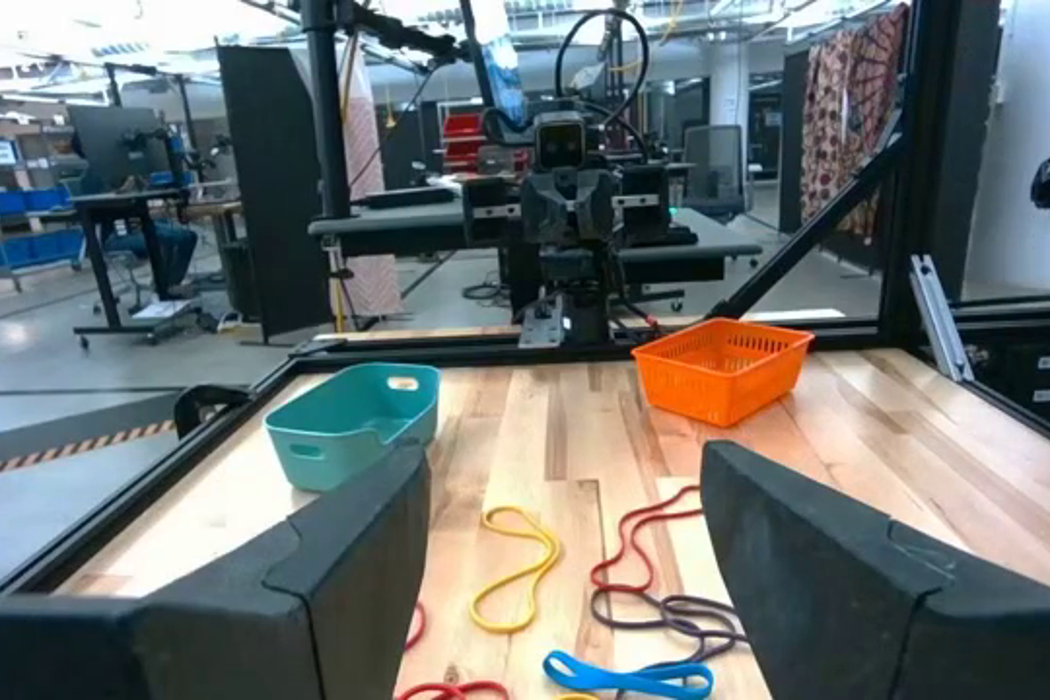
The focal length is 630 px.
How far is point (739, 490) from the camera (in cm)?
9.1
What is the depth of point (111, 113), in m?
3.973
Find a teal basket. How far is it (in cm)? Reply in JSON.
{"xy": [370, 411], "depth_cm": 62.4}
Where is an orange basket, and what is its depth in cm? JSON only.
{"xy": [714, 382], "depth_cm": 54.8}
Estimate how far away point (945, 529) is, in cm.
40.2
